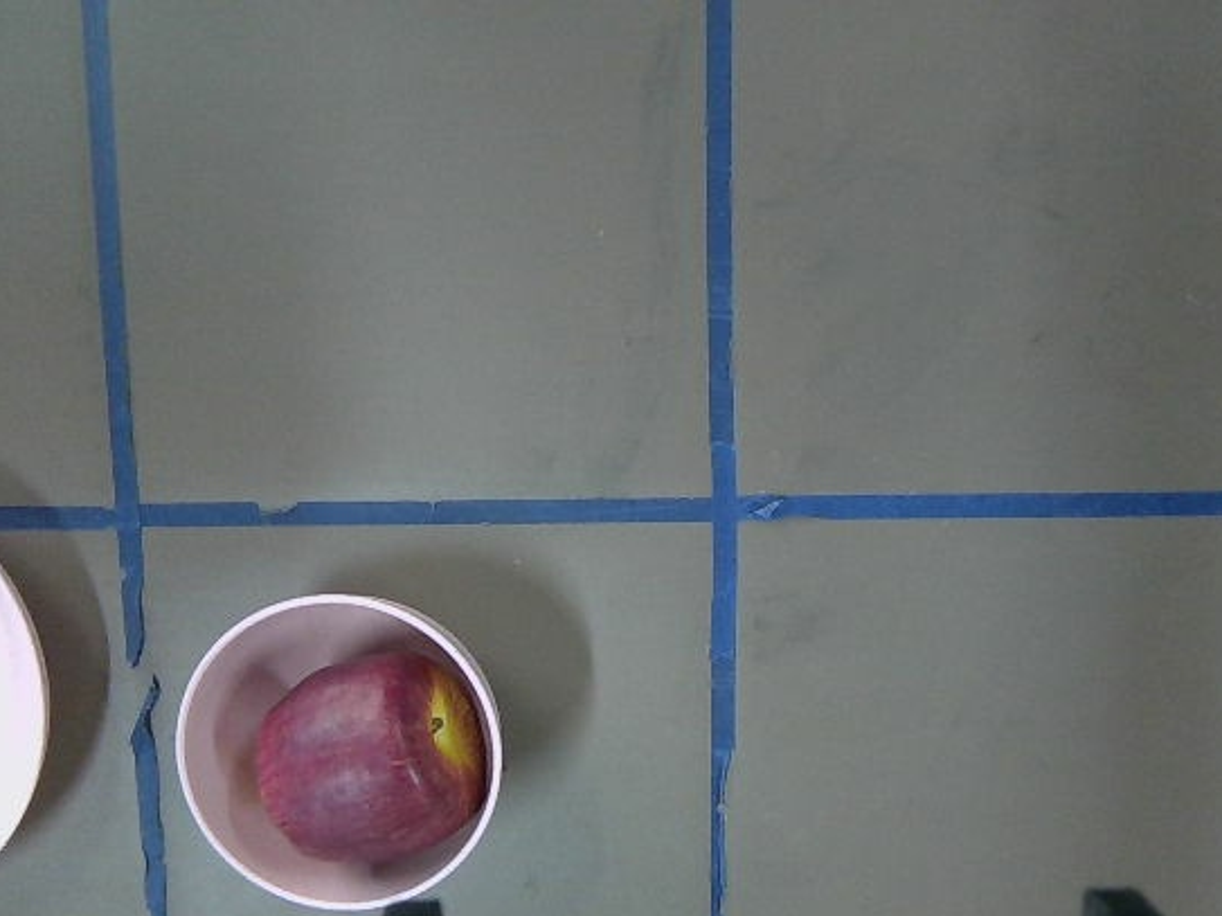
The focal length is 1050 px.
Question: To set a sponge in the opposite half of the image from the apple, should the robot put it in the right or left half?
Answer: right

Question: Which side of the image centre is crowded by the bowl at <302, 635>, left or right?
Answer: left

Question: If the camera had to face the pink plate at <3, 692> squarely, which way would it rotate, left or right?
Answer: left

